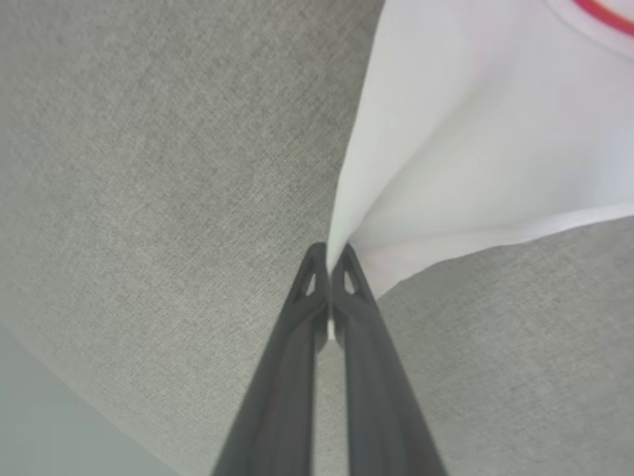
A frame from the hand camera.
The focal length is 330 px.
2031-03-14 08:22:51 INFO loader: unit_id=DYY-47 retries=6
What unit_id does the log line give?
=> The unit_id is DYY-47.
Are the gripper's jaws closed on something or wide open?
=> The jaws are closed, pinching a bit of the white material.
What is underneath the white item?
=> A plain grey surface is underneath it.
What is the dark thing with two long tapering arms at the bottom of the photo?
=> It is the gripper.
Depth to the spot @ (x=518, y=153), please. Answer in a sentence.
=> The spot @ (x=518, y=153) has a depth from the camera of 9.8 centimeters.
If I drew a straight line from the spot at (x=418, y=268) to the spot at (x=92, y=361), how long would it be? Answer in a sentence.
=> The vector from the spot at (x=418, y=268) to the spot at (x=92, y=361) has a length of 25.5 centimeters.
